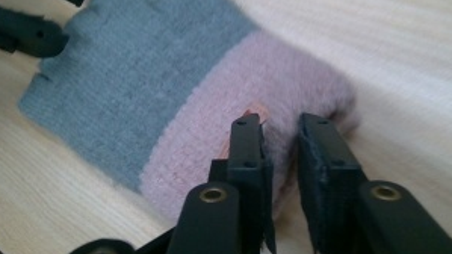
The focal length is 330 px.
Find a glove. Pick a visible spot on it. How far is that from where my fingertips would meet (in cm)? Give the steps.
Where the fingertips would meet: at (277, 136), depth: about 11.2 cm
Glove: at (151, 64), depth: about 16.4 cm
Ahead = object depth - fingertip depth = 16.4 - 11.2 = 5.2 cm
Right of the fingertips: about -5.9 cm
Down from the fingertips: about -3.3 cm
Distance = sqrt(ahead^2 + right^2 + down^2) = sqrt(5.2^2 + (-5.9)^2 + (-3.3)^2) = 8.5 cm
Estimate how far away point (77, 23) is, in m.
0.18
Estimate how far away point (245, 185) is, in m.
0.07
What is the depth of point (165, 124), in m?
0.15
